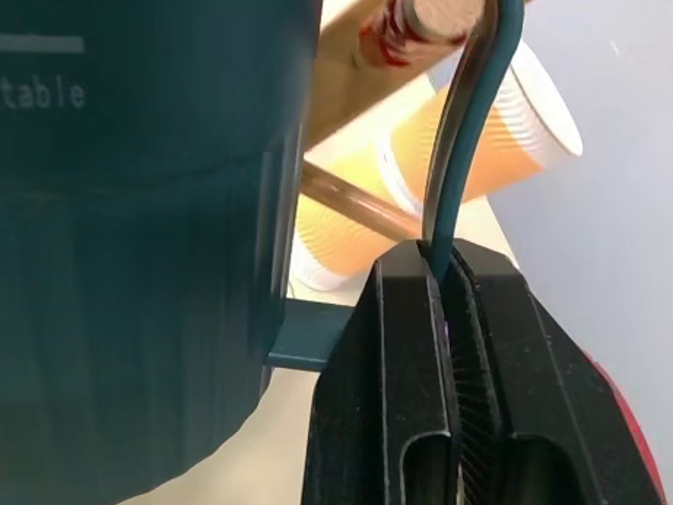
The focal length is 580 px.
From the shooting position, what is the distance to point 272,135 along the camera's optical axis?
0.253ft

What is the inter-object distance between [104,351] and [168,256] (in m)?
0.016

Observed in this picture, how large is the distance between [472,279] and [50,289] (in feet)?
0.172

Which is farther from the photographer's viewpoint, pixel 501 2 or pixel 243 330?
pixel 243 330

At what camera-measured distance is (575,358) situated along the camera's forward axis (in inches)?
2.56

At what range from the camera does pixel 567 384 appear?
63mm

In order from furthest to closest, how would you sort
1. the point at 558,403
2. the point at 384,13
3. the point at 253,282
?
the point at 384,13 > the point at 253,282 > the point at 558,403

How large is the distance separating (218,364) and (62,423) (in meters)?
0.023

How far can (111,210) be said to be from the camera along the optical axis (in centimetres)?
6.7

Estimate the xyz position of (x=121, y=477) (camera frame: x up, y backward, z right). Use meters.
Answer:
(-0.036, -0.094, -0.034)

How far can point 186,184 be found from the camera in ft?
0.228

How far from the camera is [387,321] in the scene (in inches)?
2.76

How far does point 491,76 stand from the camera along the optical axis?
7.5cm

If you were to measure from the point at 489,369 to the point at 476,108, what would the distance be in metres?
0.035

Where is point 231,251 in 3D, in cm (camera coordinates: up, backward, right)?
(0.0, -8.2, -1.5)

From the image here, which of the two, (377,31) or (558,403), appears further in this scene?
(377,31)

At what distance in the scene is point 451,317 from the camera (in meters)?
0.078

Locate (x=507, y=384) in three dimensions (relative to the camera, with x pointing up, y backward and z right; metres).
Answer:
(-0.014, -0.062, 0.018)

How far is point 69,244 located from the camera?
67 millimetres

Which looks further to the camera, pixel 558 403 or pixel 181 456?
pixel 181 456

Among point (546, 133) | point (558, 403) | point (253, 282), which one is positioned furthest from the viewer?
point (546, 133)

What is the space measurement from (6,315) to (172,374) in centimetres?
2.4

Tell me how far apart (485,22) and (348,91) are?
2.73 inches
